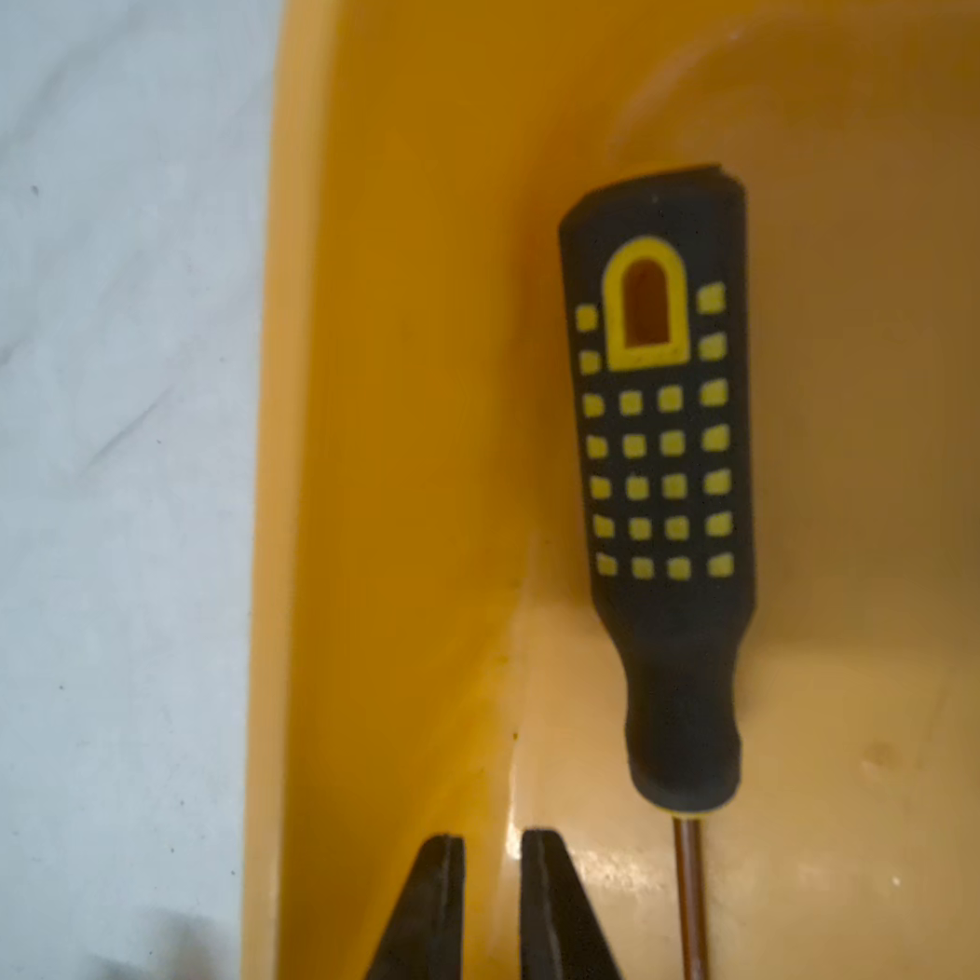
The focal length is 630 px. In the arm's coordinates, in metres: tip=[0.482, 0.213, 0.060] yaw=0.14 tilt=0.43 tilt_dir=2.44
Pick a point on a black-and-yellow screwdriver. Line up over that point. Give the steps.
Black-and-yellow screwdriver: pixel (666, 456)
Going straight down, the gripper lands at: (548, 748)
Offset right in the image ≈ 0.021 m
Offset up in the image ≈ 0.059 m
Image right, in the arm's axes = (cos(yaw), sin(yaw)) = (cos(0.14), sin(0.14)) = (0.990, 0.140)
Image up, in the arm's axes = (-sin(yaw), cos(yaw)) = (-0.140, 0.990)
Move = offset right × image right + offset up × image up = 0.021 × (0.990, 0.140) + 0.059 × (-0.140, 0.990) = (0.013, 0.061) m
Target = tip + move = (0.482, 0.213) + (0.013, 0.061) = (0.495, 0.274) m
Distance to move = √(0.013² + 0.061²) = 0.062 m
Lined up before the move (within 0.02 m)? 0.062 ≥ 0.02, so no
